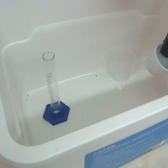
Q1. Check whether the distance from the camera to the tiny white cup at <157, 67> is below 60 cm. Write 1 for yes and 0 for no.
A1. 1

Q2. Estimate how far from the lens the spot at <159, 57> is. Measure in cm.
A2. Somewhere near 34.0 cm.

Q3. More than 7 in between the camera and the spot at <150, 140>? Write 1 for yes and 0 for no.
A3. 1

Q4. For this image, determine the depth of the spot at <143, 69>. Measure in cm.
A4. The camera is 48.6 cm from the spot at <143, 69>.

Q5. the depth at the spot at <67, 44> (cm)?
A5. Roughly 41.1 cm.

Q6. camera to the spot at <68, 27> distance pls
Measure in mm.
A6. I'd estimate 392 mm.

